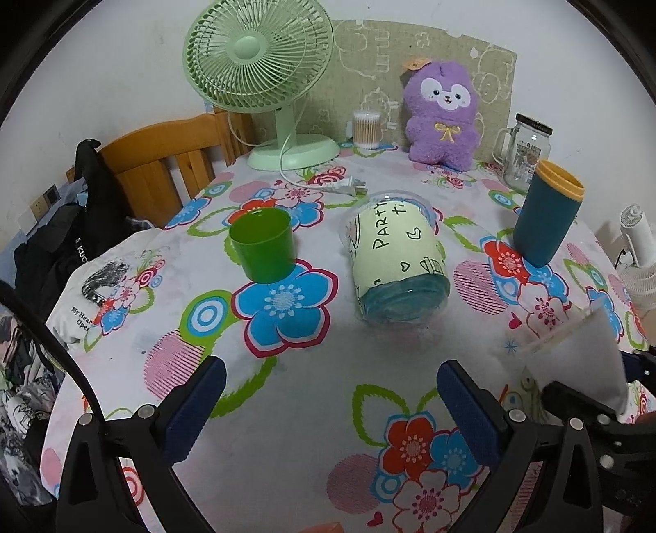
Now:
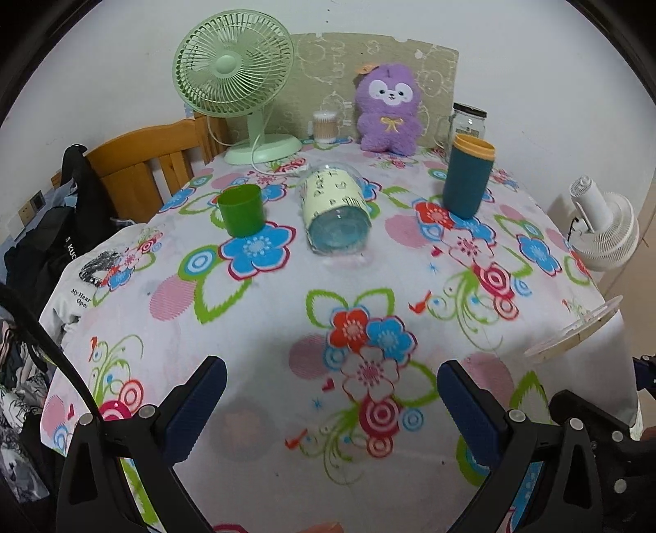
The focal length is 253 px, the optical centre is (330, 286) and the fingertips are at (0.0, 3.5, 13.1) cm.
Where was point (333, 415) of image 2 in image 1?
out of view
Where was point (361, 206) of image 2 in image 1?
[443, 272]
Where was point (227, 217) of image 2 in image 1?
[244, 253]
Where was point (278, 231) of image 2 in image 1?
[314, 278]
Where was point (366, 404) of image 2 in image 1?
out of view
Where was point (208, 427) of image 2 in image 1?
out of view
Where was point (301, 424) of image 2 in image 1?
out of view
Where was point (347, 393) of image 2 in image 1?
[396, 528]
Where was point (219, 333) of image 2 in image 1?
[232, 436]
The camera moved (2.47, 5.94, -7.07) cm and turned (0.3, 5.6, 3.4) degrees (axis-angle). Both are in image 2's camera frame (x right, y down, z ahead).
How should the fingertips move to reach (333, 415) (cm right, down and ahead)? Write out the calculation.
In image 1: out of view, so can't triangulate
Depth by eye ≈ 15.1 cm
Right of the camera ≈ 0.2 cm
Down from the camera ≈ 8.5 cm
Offset = (right, down, depth) − fingertips = (0.2, 8.5, 15.1) − (0.0, 3.5, 13.1) = (0.2, 5.0, 2.0) cm
Between the fingers? no
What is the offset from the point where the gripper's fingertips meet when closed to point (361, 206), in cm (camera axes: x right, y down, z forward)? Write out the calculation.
In image 1: (443, 272)
Lens distortion: small
Without the rotation = (443, 272) rotated by (-0.3, -5.6, -3.4) degrees = (414, 268)
Parallax in y = 268 − 206 = 62 px
Pixels from centre = 268 − 286 = -18 px
Depth = (focal length × move down − pixels from centre × move ahead) ÷ parallax = (253 × 5.94 − (-18) × (-7.07)) ÷ 62 = (1502.82 − 127.26) ÷ 62 = 1375.56 ÷ 62 = 22.2 cm
Right of the camera ≈ 2.8 cm
Down from the camera ≈ -7.2 cm
Offset = (right, down, depth) − fingertips = (2.8, -7.2, 22.2) − (0.0, 3.5, 13.1) = (2.8, -10.7, 9.1) cm
Between the fingers? no
